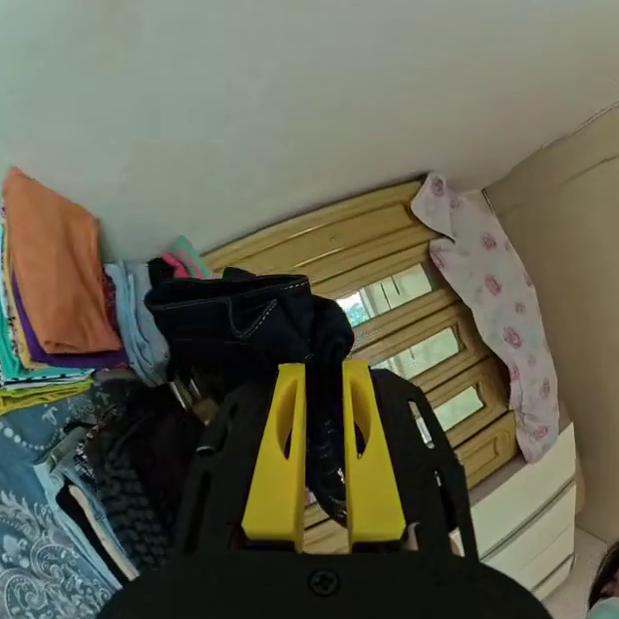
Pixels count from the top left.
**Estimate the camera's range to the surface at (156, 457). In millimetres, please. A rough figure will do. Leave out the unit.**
505

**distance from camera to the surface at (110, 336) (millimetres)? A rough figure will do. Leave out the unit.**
693

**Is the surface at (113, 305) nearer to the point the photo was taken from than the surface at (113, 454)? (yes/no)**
no

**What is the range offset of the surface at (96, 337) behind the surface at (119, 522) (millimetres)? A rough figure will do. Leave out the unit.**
219

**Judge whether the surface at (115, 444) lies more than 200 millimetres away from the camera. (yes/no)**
yes

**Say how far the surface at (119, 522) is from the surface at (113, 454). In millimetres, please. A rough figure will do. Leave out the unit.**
159

